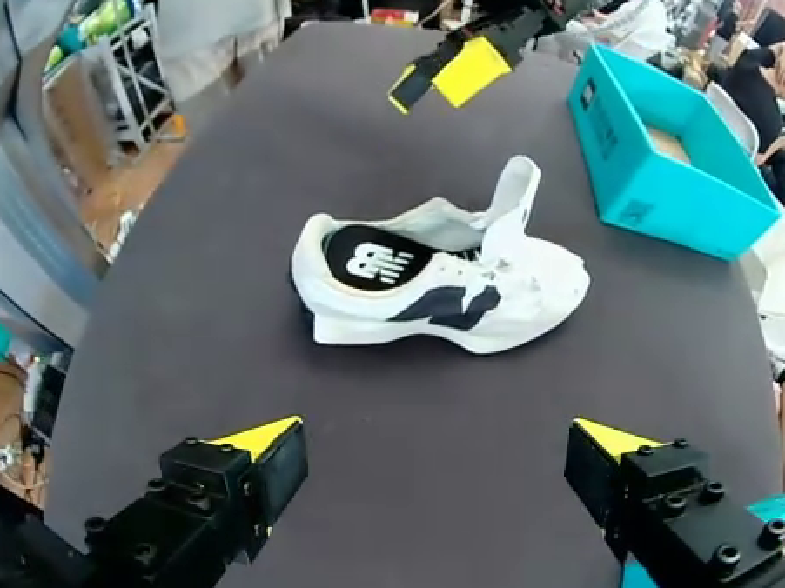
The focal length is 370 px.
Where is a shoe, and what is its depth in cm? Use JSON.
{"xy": [439, 273], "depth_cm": 27.2}
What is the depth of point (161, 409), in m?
0.273
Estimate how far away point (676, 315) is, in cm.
41.9
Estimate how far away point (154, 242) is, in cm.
35.9
